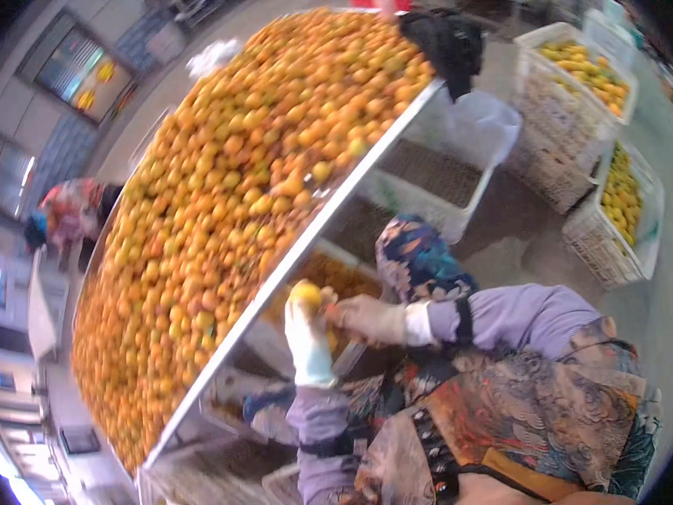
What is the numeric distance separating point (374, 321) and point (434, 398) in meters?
0.14

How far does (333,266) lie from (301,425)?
0.51 metres

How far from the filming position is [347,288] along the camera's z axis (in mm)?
725

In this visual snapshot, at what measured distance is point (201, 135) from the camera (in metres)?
0.56

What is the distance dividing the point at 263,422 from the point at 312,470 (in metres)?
0.17

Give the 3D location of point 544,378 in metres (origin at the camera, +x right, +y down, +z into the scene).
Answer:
(0.204, 0.120, 0.167)

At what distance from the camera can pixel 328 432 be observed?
314 mm

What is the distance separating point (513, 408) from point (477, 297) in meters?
0.16

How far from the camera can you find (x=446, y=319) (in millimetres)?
306

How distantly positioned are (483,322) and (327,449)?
0.29 metres

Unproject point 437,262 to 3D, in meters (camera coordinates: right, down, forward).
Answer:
(0.170, 0.015, 0.413)

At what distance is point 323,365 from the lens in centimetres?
35.2

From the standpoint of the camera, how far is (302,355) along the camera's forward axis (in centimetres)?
35.1

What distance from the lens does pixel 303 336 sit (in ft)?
1.17

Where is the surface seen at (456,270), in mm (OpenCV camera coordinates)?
(211, 31, 421)

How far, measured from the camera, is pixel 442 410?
10.33 inches

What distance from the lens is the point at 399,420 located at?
0.892 feet

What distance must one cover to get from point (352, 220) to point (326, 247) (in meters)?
0.32
